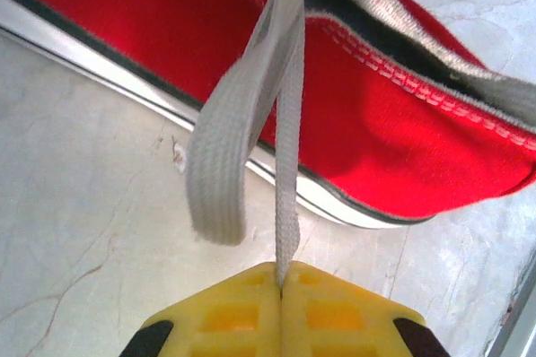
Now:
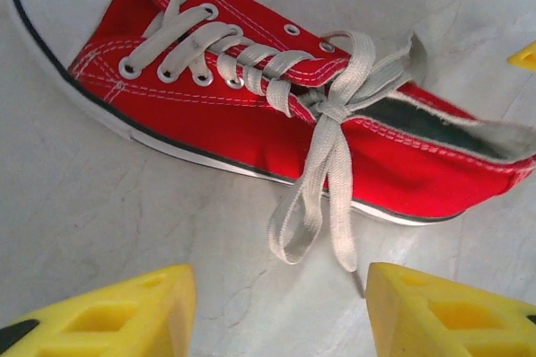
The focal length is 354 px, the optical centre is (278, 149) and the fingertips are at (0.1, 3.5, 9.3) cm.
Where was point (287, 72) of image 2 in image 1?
out of view
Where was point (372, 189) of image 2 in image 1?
[327, 152]
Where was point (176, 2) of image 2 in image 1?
out of view
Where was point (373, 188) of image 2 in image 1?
[329, 150]
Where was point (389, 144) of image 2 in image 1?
[368, 79]
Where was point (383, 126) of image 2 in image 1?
[365, 45]
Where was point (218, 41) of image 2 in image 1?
out of view
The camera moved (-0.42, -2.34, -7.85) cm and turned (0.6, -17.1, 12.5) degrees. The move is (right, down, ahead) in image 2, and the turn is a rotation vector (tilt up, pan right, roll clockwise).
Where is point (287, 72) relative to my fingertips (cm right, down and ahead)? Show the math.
Match in image 1: out of view, so can't triangulate
Depth by eye ≈ 14.2 cm
Right of the camera = (x − centre x) × depth ÷ focal length = (287 − 278) × 14.2 ÷ 354 = 0.4 cm
Down from the camera = (y − centre y) × depth ÷ focal length = (72 − 149) × 14.2 ÷ 354 = -3.1 cm
From the fingertips = (right, down, depth) − fingertips = (0.4, -3.1, 14.2) − (0.1, 3.5, 9.3) = (0.3, -6.6, 4.9) cm
Between the fingers? no
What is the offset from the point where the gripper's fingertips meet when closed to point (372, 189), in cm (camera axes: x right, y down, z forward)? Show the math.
Match in image 1: (327, 152)
Lens distortion: small
Without the rotation = (327, 152) rotated by (-0.6, 17.1, -12.5) degrees = (442, 132)
Disparity in x = 442 − 372 = 70 px
Pixels from centre = 442 − 278 = 164 px
Depth = (focal length × move right − pixels from centre × move ahead) ÷ disparity = (354 × (-0.42) − 164 × (-7.85)) ÷ 70 = (-148.68 − (-1287.4)) ÷ 70 = 1138.72 ÷ 70 = 16.3 cm
Right of the camera = (x − centre x) × depth ÷ focal length = (372 − 278) × 16.3 ÷ 354 = 4.3 cm
Down from the camera = (y − centre y) × depth ÷ focal length = (189 − 149) × 16.3 ÷ 354 = 1.8 cm
From the fingertips = (right, down, depth) − fingertips = (4.3, 1.8, 16.3) − (0.1, 3.5, 9.3) = (4.2, -1.7, 7.0) cm
Between the fingers? no
